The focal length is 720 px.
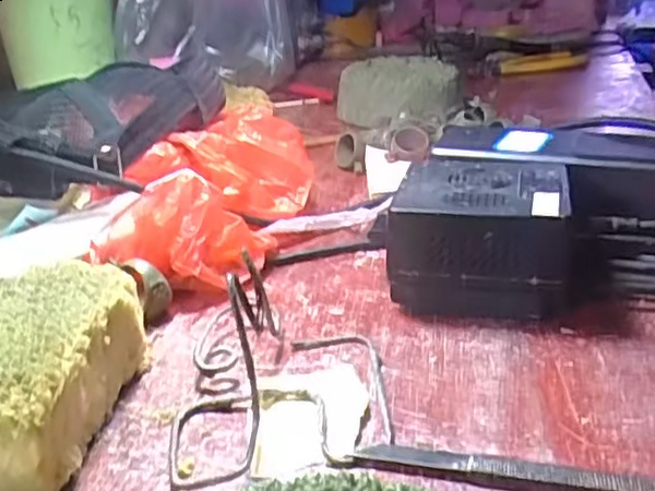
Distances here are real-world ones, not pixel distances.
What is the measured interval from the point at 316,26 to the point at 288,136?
1.680 feet

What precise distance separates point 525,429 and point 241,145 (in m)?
0.230

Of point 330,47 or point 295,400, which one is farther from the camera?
point 330,47

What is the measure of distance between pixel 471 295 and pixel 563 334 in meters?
0.042

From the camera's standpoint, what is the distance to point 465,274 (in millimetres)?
311

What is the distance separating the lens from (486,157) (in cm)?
36.8

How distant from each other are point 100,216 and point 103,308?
0.382 ft

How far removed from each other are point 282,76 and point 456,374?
0.550 m

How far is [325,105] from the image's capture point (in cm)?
70.7

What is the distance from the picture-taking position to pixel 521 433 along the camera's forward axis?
9.61 inches

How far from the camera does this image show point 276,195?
0.411m

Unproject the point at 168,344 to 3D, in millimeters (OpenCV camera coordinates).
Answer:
(-69, 43, 310)

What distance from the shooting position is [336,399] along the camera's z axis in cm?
26.2

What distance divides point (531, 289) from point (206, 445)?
0.492ft

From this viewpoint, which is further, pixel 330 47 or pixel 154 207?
pixel 330 47

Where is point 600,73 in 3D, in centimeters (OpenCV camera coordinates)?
(30.0, -18.9, 79.3)

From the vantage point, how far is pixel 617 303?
31.6 centimetres

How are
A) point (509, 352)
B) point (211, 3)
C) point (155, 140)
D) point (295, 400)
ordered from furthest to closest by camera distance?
point (211, 3)
point (155, 140)
point (509, 352)
point (295, 400)

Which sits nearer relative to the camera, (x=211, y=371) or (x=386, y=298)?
(x=211, y=371)

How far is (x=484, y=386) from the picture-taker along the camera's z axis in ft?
0.886

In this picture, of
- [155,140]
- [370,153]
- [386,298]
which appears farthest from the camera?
[370,153]

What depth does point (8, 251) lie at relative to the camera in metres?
0.349

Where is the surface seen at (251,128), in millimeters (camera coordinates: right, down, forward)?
(-45, -69, 420)
